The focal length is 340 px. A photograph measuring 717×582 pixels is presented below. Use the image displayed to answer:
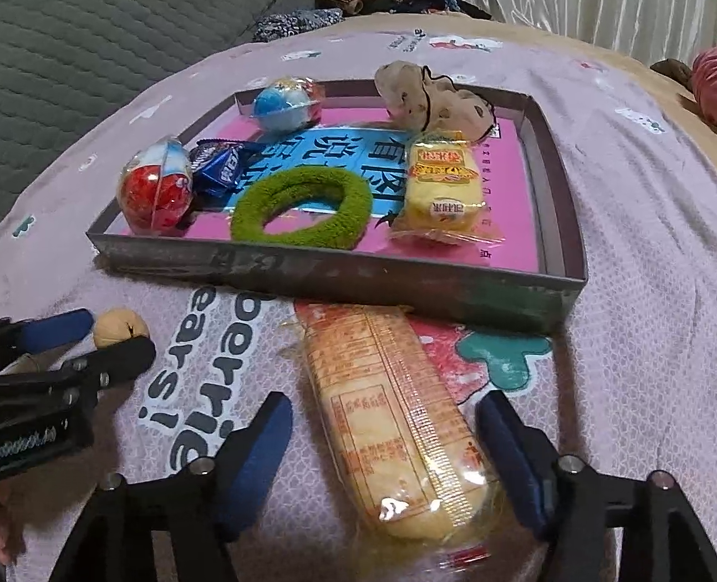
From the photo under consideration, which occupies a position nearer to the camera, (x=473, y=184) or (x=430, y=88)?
(x=473, y=184)

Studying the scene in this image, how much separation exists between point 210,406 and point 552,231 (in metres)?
0.18

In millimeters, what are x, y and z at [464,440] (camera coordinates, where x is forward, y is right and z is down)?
(81, 28, 40)

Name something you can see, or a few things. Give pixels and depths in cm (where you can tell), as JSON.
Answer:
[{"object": "blue ball", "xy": [281, 102], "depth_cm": 24.6}, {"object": "cracker packet", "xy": [391, 414], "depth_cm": 8.9}, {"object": "green ring", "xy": [303, 209]}, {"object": "yellow snack pack", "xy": [442, 187], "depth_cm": 15.6}, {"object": "shallow grey tray", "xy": [336, 275], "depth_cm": 14.5}, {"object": "red-and-white egg", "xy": [157, 192], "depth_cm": 16.9}]

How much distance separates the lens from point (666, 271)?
137 mm

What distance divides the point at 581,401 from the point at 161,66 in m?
1.02

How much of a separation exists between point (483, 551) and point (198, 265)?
7.07 inches

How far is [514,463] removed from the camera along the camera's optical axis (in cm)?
7.3

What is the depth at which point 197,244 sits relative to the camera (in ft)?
0.52

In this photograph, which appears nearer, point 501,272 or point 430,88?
point 501,272

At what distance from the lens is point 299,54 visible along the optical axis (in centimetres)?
48.8

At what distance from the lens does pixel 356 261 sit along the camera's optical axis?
5.38 inches

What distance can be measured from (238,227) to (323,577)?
16.0 centimetres

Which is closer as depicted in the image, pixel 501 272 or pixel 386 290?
pixel 501 272

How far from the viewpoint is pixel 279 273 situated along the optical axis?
15.4 centimetres

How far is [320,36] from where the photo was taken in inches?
24.25

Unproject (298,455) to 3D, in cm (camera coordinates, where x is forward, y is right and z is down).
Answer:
(10.8, -2.2, 5.7)

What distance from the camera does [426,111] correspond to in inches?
7.80
